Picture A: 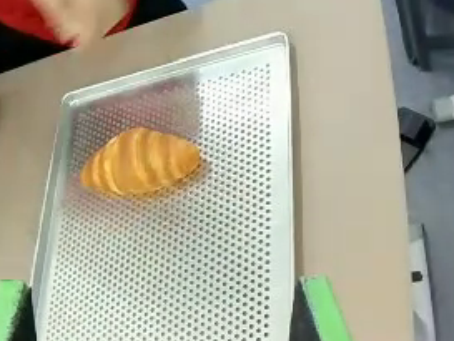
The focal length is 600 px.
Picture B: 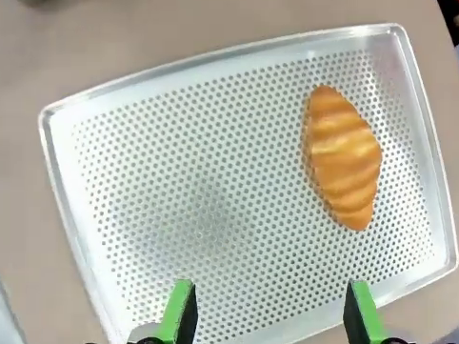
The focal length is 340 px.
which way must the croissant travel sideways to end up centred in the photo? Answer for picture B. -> left
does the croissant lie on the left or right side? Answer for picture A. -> left
